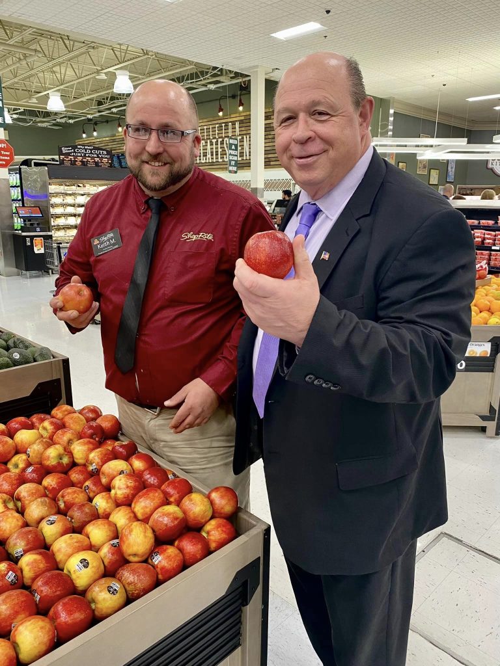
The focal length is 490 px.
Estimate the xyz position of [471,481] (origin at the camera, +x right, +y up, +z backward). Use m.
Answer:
(1.46, -0.98, -3.20)

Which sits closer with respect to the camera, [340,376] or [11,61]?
[340,376]

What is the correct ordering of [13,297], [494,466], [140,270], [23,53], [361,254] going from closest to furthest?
[361,254], [140,270], [494,466], [13,297], [23,53]

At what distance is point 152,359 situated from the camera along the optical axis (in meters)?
1.88

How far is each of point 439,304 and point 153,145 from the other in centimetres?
121

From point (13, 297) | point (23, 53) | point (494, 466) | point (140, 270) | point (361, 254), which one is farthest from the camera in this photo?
point (23, 53)

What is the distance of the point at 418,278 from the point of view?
40.6 inches

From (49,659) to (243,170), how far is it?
14.8 metres

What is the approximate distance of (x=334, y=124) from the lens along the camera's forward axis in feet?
3.88

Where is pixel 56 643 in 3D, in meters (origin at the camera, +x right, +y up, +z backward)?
(-0.41, -0.65, -1.03)

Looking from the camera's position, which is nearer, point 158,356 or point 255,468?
point 158,356

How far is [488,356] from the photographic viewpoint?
3.79 meters

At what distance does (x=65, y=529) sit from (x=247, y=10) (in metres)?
8.45

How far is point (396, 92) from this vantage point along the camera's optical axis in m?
13.5

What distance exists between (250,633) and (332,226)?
1109 millimetres

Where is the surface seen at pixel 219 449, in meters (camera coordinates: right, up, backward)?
(-0.13, -0.48, -2.00)

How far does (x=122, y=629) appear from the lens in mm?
1005

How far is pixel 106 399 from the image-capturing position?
14.7 ft

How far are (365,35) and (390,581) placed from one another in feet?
31.7

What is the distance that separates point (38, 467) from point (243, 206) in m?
1.18

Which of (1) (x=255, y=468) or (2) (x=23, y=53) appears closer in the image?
(1) (x=255, y=468)

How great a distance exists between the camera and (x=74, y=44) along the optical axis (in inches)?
504

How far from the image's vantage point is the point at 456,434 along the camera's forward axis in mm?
3887
